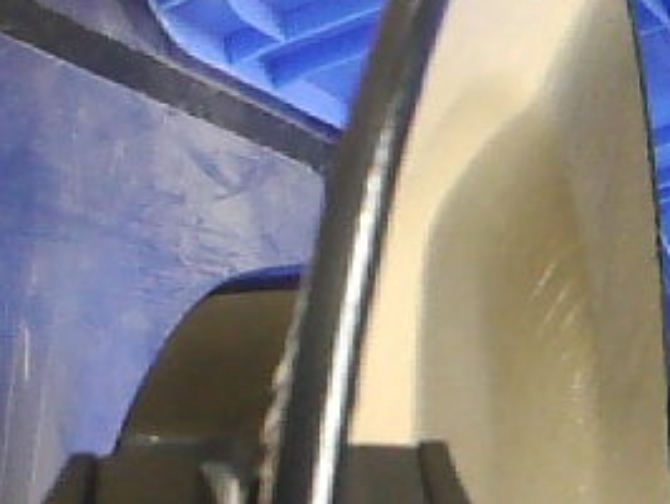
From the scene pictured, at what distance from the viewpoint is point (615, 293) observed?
0.761 feet

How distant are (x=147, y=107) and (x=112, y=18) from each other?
34mm

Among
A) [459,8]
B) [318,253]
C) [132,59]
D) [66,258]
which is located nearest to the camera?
[318,253]

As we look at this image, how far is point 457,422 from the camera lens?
18.9 centimetres

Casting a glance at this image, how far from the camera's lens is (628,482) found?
0.759 feet

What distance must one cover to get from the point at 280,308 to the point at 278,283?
0.047 ft

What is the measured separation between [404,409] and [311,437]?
0.274 feet

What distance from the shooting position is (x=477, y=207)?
197 millimetres

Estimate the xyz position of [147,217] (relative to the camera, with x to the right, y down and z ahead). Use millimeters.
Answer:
(-65, -12, 427)

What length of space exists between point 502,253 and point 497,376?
0.79 inches

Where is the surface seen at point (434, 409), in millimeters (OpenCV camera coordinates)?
(14, 23, 181)

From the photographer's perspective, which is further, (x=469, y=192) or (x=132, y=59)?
(x=132, y=59)

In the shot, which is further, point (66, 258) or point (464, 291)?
point (66, 258)

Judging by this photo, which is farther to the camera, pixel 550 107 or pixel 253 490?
pixel 550 107

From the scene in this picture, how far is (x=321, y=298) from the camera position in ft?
0.296

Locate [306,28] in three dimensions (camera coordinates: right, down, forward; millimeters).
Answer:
(-10, -74, 410)

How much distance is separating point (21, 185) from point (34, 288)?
0.032 metres

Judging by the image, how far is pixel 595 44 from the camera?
0.669 ft

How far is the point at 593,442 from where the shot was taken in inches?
9.01

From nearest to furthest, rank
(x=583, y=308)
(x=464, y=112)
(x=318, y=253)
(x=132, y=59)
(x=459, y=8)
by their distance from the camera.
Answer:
(x=318, y=253)
(x=459, y=8)
(x=464, y=112)
(x=583, y=308)
(x=132, y=59)

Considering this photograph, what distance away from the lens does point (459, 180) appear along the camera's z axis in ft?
0.620

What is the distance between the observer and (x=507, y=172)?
0.202 meters
